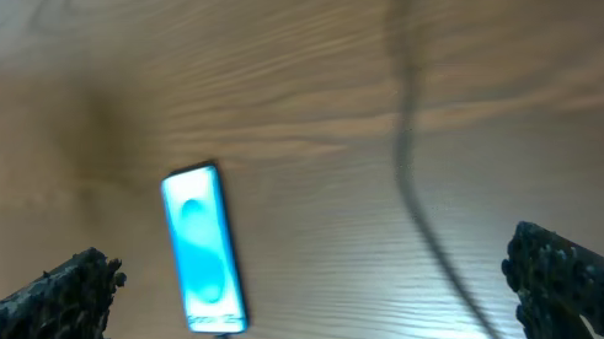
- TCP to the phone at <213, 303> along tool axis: 20.1 centimetres
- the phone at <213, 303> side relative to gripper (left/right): Left
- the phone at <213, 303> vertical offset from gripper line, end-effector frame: 24.1 centimetres down
